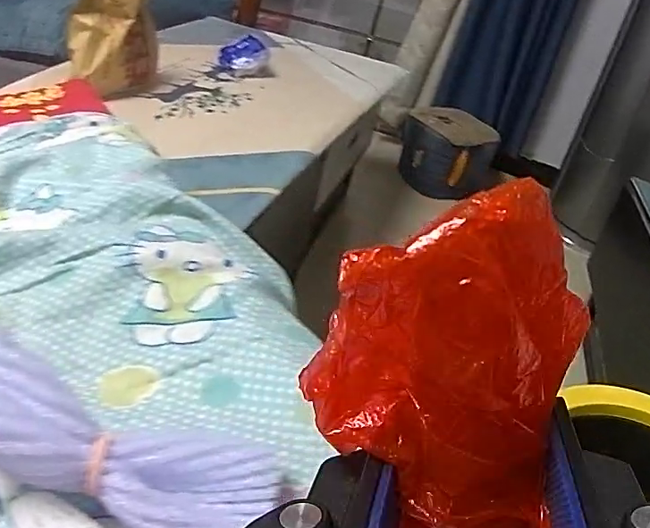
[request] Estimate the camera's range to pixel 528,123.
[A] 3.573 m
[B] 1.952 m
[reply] B
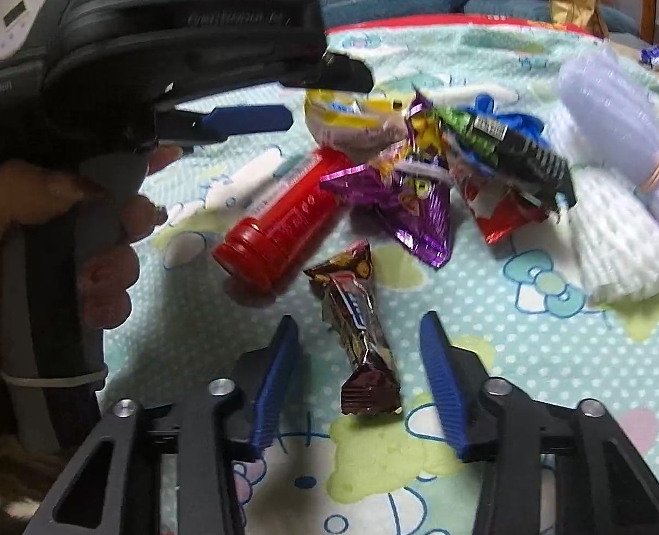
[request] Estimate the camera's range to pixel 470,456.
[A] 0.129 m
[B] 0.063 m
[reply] B
